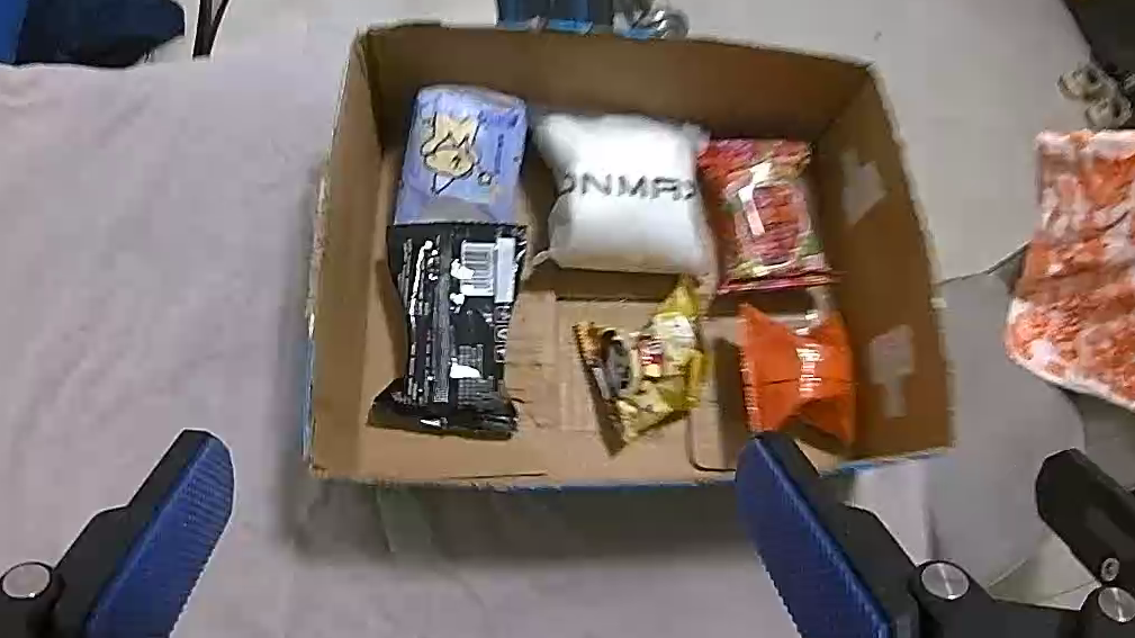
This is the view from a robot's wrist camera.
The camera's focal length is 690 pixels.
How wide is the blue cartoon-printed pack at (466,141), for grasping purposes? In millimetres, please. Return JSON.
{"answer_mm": 69}
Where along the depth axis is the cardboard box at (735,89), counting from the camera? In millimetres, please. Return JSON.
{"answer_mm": 422}
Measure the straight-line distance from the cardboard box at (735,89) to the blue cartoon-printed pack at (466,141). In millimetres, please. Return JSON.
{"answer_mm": 179}
